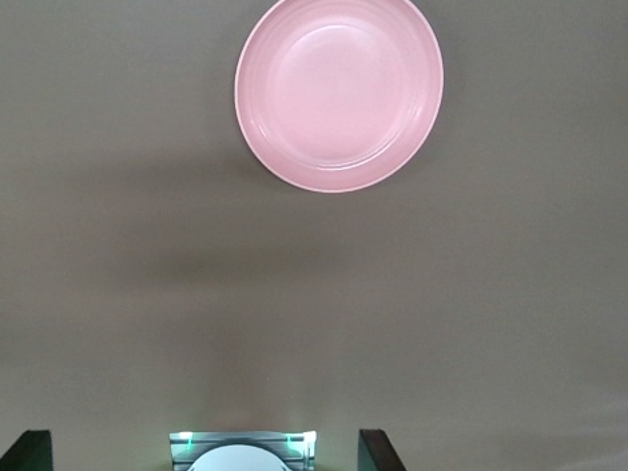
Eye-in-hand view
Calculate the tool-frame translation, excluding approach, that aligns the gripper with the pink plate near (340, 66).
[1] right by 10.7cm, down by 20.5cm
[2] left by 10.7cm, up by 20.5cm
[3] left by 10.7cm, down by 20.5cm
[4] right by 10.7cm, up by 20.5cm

4

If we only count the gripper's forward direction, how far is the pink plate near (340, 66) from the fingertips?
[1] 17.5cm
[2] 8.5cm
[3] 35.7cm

3

